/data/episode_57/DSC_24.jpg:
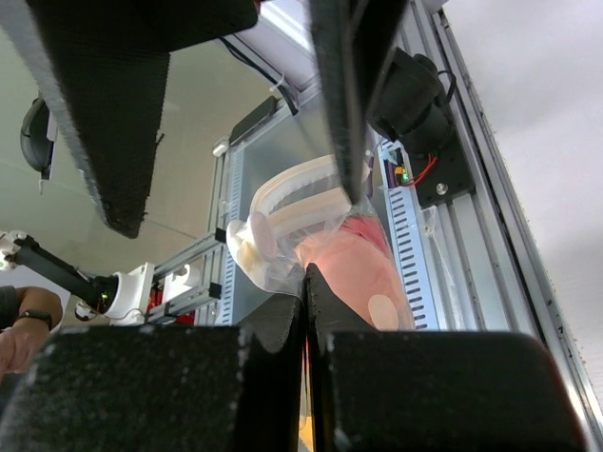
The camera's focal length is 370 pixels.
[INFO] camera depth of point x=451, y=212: 44 cm.
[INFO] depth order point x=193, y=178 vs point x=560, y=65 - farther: Point x=193, y=178.
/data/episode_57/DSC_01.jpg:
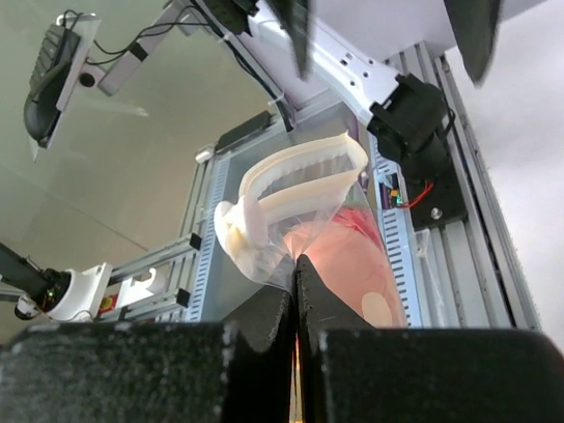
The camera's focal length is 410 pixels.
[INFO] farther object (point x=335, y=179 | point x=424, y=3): Point x=424, y=3.
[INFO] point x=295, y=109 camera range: 86 cm.
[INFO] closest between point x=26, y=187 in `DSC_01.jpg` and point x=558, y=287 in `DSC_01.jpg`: Point x=558, y=287 in `DSC_01.jpg`.
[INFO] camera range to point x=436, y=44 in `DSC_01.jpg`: 73 cm.
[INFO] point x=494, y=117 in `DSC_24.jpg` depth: 45 cm.
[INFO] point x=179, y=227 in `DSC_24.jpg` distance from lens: 173 cm.
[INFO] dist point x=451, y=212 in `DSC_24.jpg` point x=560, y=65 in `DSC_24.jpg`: 20 cm.
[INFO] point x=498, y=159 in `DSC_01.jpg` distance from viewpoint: 51 cm.
